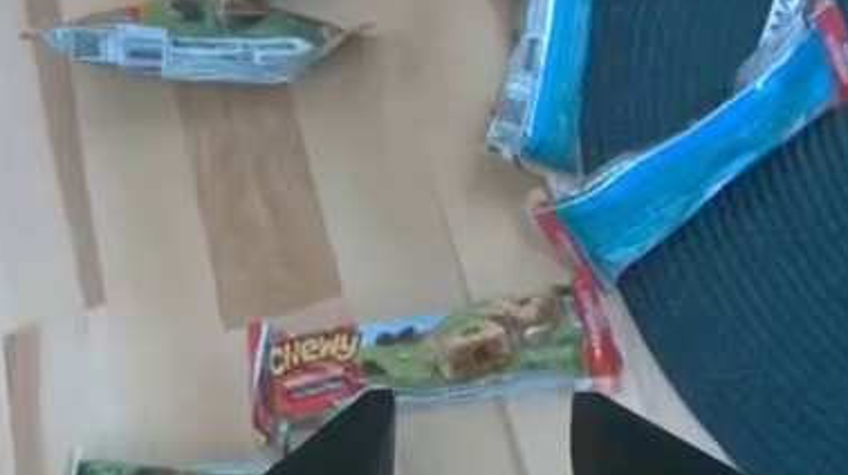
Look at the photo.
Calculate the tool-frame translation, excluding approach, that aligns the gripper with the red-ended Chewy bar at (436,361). Left by 0.004 meters; down by 0.047 meters.
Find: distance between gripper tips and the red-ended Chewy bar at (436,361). 0.125 meters.
